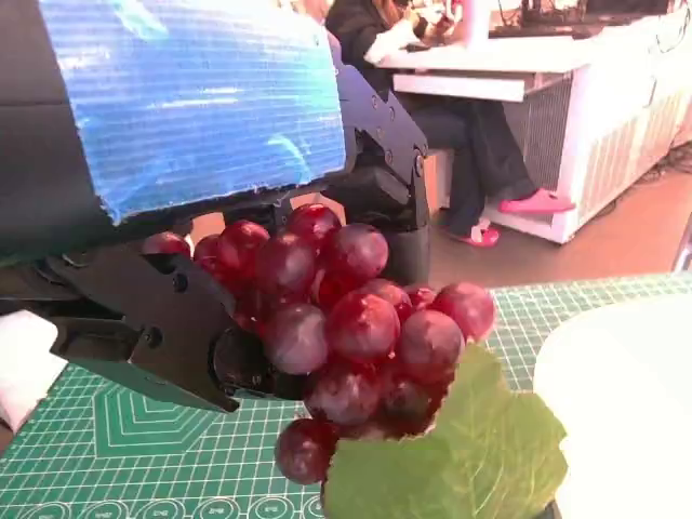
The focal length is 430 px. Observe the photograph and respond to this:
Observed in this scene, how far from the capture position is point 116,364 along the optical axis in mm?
77

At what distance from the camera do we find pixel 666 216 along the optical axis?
194.4 centimetres

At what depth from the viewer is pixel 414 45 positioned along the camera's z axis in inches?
67.76

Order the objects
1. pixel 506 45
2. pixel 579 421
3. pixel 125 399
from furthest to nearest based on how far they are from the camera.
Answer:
pixel 506 45 > pixel 125 399 > pixel 579 421

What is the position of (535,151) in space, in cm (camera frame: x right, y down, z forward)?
(78.2, -45.1, 172.5)

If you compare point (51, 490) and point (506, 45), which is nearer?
point (51, 490)

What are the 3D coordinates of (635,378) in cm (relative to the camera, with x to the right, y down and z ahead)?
(17.2, 6.9, 24.9)

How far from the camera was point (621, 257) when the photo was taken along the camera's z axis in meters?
1.709

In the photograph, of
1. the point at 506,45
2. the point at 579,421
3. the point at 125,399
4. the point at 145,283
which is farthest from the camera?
the point at 506,45

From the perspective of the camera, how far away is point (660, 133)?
2266mm

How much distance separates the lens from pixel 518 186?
63.04 inches

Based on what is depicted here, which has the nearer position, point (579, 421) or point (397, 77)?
point (579, 421)

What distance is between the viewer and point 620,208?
2.052 metres

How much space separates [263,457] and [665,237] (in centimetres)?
211.8

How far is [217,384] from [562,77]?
1.712 m

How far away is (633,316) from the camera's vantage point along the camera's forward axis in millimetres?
253

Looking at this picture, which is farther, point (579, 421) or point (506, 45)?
point (506, 45)

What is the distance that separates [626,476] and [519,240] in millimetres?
1823

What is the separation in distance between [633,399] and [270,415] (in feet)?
0.737

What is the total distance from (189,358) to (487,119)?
171.2 centimetres

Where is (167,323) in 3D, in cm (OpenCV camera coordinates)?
(-3.6, 1.2, 8.5)

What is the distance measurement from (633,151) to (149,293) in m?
2.489

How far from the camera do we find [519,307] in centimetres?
35.3
